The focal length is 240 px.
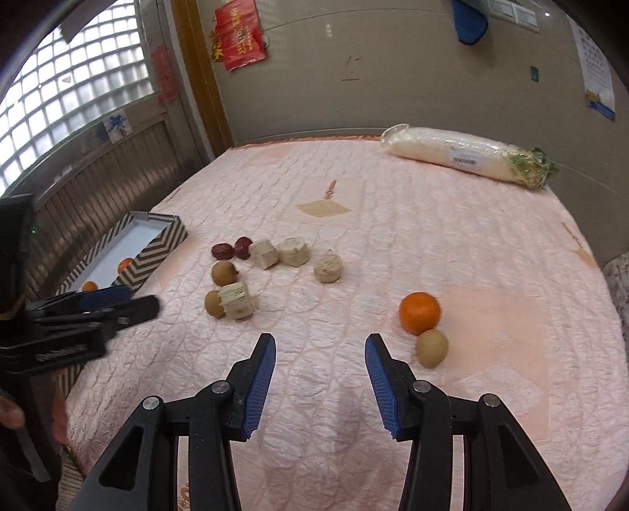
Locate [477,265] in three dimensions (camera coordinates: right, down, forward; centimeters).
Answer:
(16.1, -1.4, 20.2)

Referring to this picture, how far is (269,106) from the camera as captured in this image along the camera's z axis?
2.095ft

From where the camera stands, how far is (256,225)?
12.03 inches

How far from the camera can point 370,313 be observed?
191 millimetres

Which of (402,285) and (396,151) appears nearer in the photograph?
(402,285)

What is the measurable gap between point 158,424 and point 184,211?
1.389 feet

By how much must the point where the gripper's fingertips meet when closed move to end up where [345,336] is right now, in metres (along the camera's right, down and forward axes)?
(0.021, 0.007, 0.051)

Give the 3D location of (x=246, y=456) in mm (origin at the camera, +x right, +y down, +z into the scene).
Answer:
(-47, 119, 126)

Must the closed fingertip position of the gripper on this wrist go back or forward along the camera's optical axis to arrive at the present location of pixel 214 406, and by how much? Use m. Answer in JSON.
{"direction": "back", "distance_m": 0.064}

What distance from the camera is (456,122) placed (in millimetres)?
491

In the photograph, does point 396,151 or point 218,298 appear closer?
point 218,298

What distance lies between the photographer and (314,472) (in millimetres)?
115

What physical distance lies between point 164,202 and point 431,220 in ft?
1.773

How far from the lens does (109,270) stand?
0.313 metres

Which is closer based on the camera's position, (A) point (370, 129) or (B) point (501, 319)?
(B) point (501, 319)

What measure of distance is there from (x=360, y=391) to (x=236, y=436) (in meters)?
0.106

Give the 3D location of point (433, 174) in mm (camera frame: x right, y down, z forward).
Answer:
(192, -171, 335)

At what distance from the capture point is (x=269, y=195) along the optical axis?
361 millimetres

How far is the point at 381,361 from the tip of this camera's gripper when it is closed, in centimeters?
4.3

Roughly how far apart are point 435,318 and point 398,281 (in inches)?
2.32

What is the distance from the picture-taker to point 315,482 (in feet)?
0.361

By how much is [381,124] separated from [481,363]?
687 mm

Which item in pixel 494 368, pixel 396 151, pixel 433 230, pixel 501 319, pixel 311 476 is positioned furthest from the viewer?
pixel 396 151

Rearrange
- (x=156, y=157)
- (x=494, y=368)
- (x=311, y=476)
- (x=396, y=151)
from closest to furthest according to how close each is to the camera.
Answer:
(x=311, y=476)
(x=494, y=368)
(x=396, y=151)
(x=156, y=157)

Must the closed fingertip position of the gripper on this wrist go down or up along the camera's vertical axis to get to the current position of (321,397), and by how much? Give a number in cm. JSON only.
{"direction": "down", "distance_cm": 4.4}

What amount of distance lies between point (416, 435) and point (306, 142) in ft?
2.022

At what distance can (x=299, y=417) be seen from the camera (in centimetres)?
14.3
